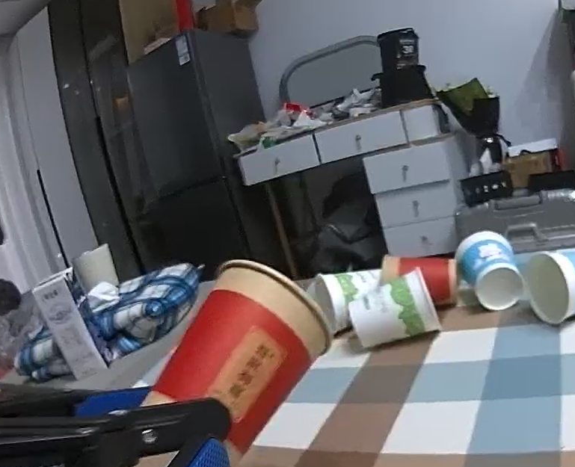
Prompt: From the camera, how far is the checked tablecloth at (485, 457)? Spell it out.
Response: Twenty-five centimetres.

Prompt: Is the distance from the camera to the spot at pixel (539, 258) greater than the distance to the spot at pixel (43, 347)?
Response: No.

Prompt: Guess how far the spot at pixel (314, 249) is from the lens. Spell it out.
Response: Two hundred eighteen centimetres.

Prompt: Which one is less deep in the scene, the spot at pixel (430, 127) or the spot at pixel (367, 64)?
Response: The spot at pixel (430, 127).

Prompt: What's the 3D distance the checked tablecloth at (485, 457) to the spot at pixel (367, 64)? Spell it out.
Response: Two hundred fifteen centimetres.

